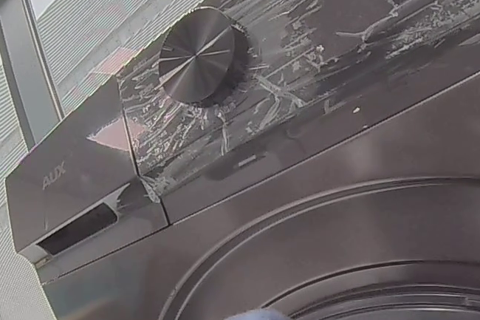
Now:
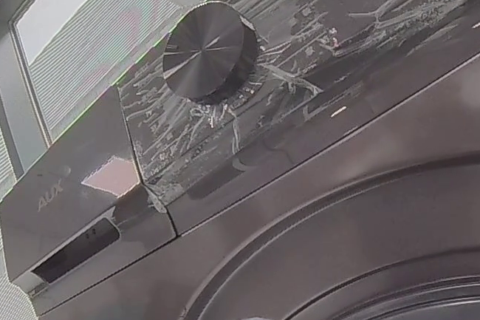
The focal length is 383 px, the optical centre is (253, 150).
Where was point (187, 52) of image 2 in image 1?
[181, 58]
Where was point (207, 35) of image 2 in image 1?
[200, 40]
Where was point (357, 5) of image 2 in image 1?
[346, 24]
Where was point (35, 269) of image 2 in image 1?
[40, 242]
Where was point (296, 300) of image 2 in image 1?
[274, 290]
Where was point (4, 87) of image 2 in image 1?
[11, 44]
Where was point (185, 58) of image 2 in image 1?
[179, 64]
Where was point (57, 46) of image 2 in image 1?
[64, 2]
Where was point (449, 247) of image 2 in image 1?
[416, 258]
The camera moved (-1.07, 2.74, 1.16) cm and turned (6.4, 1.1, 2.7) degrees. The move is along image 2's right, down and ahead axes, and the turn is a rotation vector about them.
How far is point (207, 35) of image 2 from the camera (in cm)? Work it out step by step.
Same point in image 1: (200, 40)
Lens distortion: small
Without the rotation = (200, 40) rotated by (-6.4, -1.1, -2.7) degrees = (190, 87)
Parallax in y = 87 − 35 = 52 px
Pixels from centre = 87 − 150 = -63 px
Depth = (focal length × move down − pixels from centre × move ahead) ÷ parallax = (383 × 2.74 − (-63) × 1.16) ÷ 52 = (1049.42 − (-73.08)) ÷ 52 = 1122.5 ÷ 52 = 21.6 cm
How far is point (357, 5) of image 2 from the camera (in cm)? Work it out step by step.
Same point in image 1: (346, 24)
Lens distortion: too large to triangulate
Depth ≈ 18.1 cm
